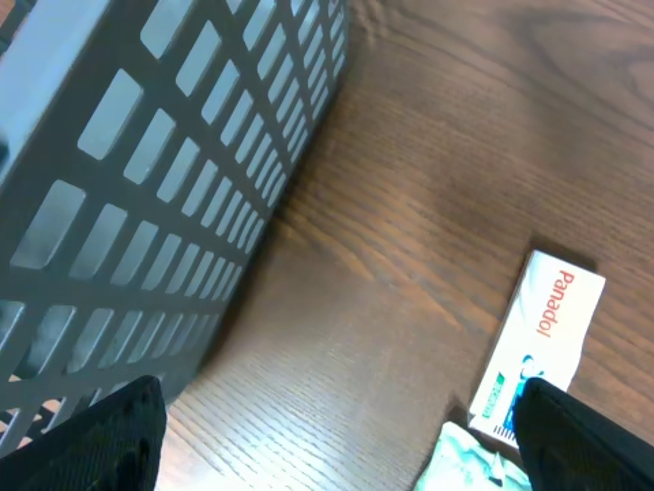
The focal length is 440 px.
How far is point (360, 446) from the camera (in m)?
0.319
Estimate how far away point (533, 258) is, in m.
0.311
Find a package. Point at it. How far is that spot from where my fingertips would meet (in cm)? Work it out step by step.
Where the fingertips would meet: at (331, 403), depth ~ 9.5 cm
Package: at (537, 352), depth ~ 29.5 cm
Forward = object depth - fingertip depth = 29.5 - 9.5 = 20.0 cm
Right of the fingertips ~ 13.6 cm
Down from the fingertips ~ 3.7 cm
Straight-line distance = sqrt(forward**2 + right**2 + down**2) = sqrt(20.0**2 + 13.6**2 + 3.7**2) = 24.5 cm
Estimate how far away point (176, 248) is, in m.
0.226
